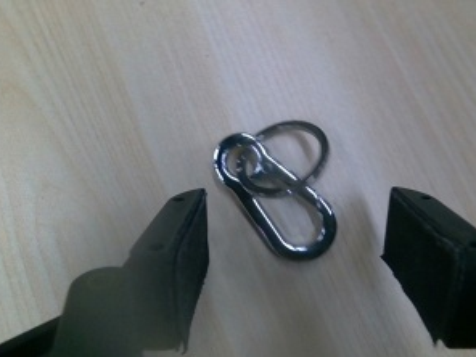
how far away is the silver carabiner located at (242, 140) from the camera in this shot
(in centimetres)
11.9 centimetres from the camera.
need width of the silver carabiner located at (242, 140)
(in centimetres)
It's about 2.0 centimetres across.
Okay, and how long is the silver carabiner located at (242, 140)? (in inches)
2.0 inches.
